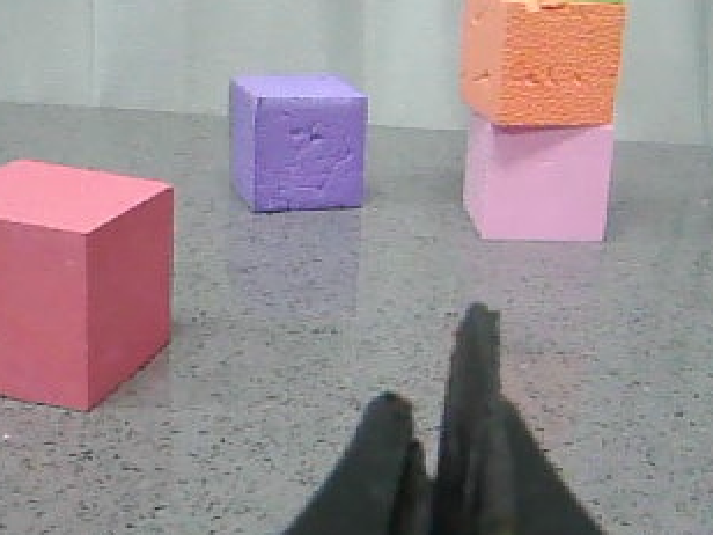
> Which is at a greater distance from the camera, the spot at pixel (297, 114) or the red foam cube at (42, 283)?
the spot at pixel (297, 114)
> What's the depth to the pink cube at (538, 179), in cm?
Its depth is about 54.6cm.
> What's the camera's distance to the orange cube at (542, 56), in cm?
Around 51.8cm.
> What distance separates the spot at pixel (660, 533) from the camera, in cm?
Maybe 31.5cm.
> Using depth, how far is the red foam cube at (42, 283) from the pink cube at (538, 179), in cm?
Close to 26.5cm.
> Give me the range from the camera to the spot at pixel (10, 482). Answer in cm.
I'd say 33.3cm.
